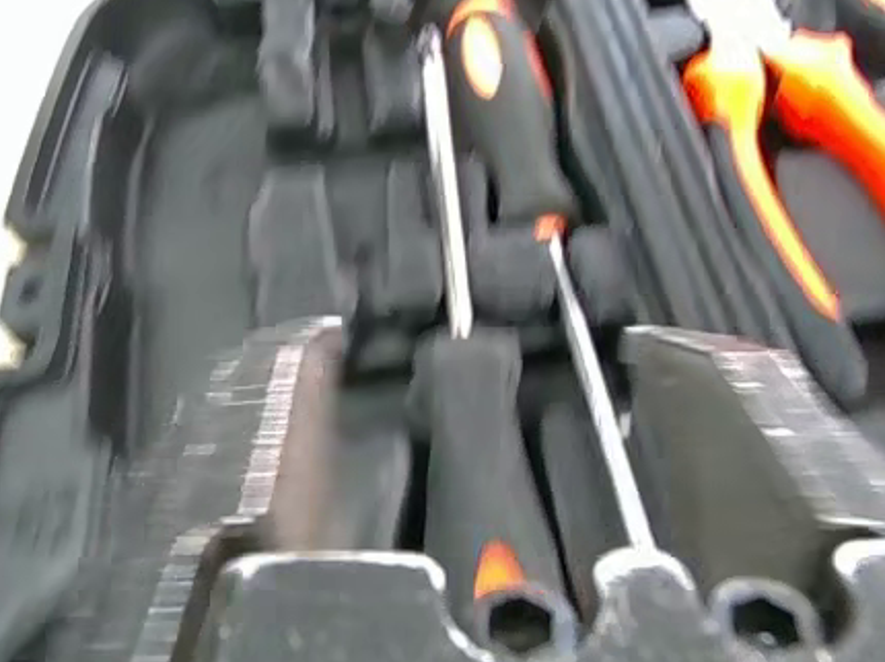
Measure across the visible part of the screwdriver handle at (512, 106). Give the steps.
Physical size: about 2.5 cm
Endpoints: (457, 118), (552, 99)
Size in the image = sqrt((552 - 457)^2 + (118 - 99)^2) = 97 px
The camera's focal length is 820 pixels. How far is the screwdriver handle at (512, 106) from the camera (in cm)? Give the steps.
Depth = focal length * physical size / size in the image = 820 * 2.5 / 97 = 21.1 cm
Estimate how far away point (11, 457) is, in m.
0.155
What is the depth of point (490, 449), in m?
0.152
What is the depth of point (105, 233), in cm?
19.7
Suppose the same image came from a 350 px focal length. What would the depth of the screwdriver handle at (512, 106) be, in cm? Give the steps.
Depth = focal length * physical size / size in the image = 350 * 2.5 / 97 = 9.0 cm
